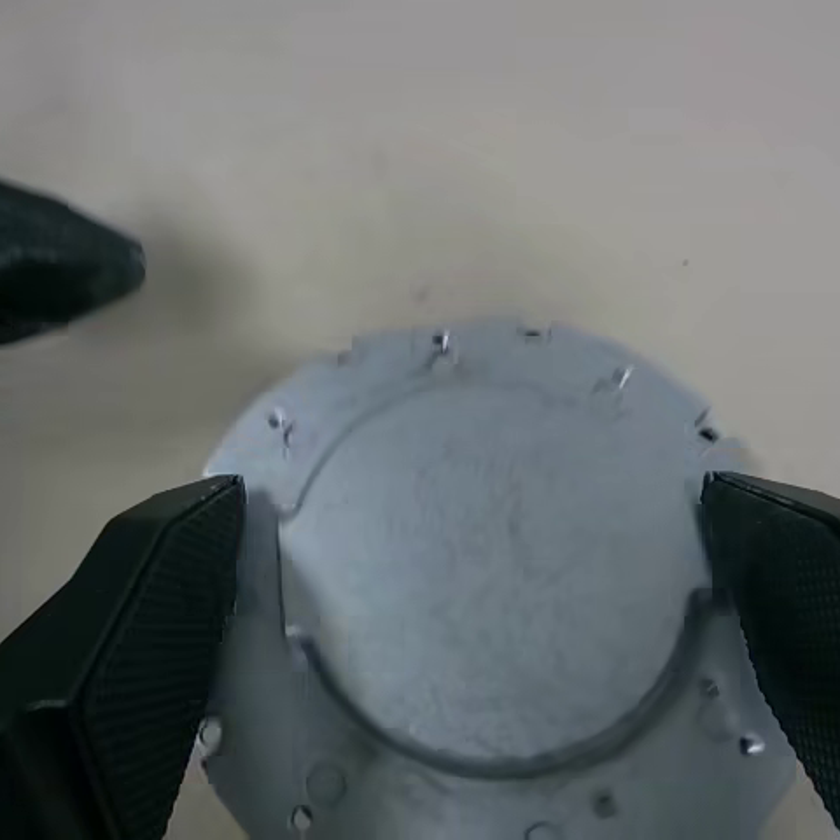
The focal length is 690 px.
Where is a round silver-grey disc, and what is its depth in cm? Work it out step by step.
Position in the image: (480, 646)
Endpoints: (240, 581), (709, 581)
Size in the image = 709 - 240 = 469 px
Physical size ≈ 6.3 cm
Distance from the camera = focal length * physical size / size in the image = 690 * 6.3 / 469 = 9.3 cm
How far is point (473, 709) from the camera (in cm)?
8.3
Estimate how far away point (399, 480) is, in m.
0.099
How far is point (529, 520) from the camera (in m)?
0.094
